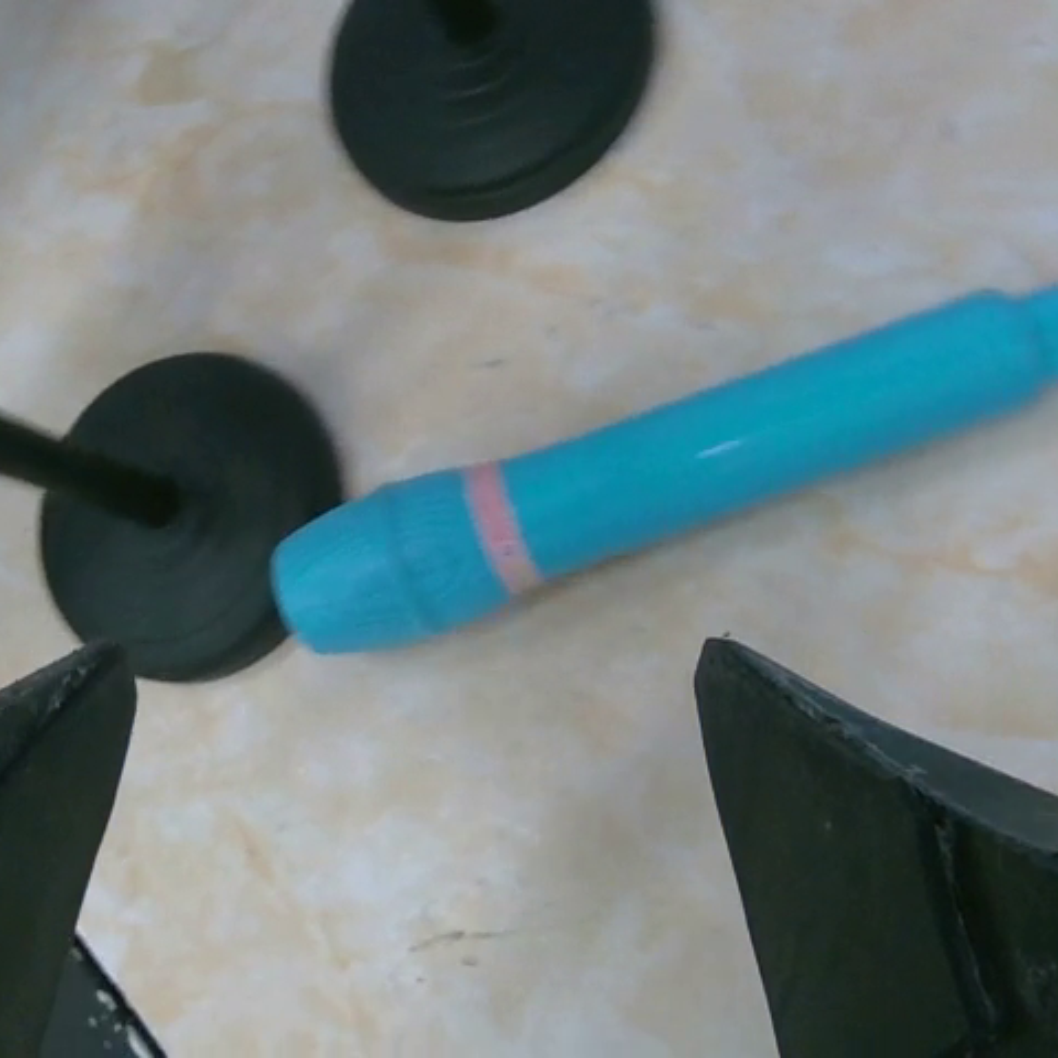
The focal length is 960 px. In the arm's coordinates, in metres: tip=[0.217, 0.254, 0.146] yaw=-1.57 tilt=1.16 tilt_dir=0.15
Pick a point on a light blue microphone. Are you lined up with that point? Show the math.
Light blue microphone: at (455, 538)
Spot straight below the gripper: (574, 723)
Error right in the image ≈ -0.021 m
Error up in the image ≈ 0.045 m
Image right, in the arm's axes = (cos(yaw), sin(yaw)) = (cos(-1.57), sin(-1.57)) = (0.001, -1.000)
Image up, in the arm's axes = (-sin(yaw), cos(yaw)) = (1.000, 0.001)
Move = error right * image right + error up * image up = -0.021 * (0.001, -1.000) + 0.045 * (1.000, 0.001) = (0.045, 0.021) m
Target = tip + move = (0.217, 0.254) + (0.045, 0.021) = (0.262, 0.275) m
Distance to move = sqrt(0.045^2 + 0.021^2) = 0.050 m
Lined up (within 0.02 m)? 0.050 >= 0.02, so no
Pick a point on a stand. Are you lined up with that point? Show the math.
Stand: at (488, 89)
Spot straight below the gripper: (574, 723)
Error right in the image ≈ -0.015 m
Error up in the image ≈ 0.196 m
Image right, in the arm's axes = (cos(yaw), sin(yaw)) = (cos(-1.57), sin(-1.57)) = (0.001, -1.000)
Image up, in the arm's axes = (-sin(yaw), cos(yaw)) = (1.000, 0.001)
Move = error right * image right + error up * image up = -0.015 * (0.001, -1.000) + 0.196 * (1.000, 0.001) = (0.196, 0.015) m
Target = tip + move = (0.217, 0.254) + (0.196, 0.015) = (0.413, 0.269) m
Distance to move = sqrt(0.196^2 + 0.015^2) = 0.197 m
Lined up (within 0.02 m)? 0.197 >= 0.02, so no
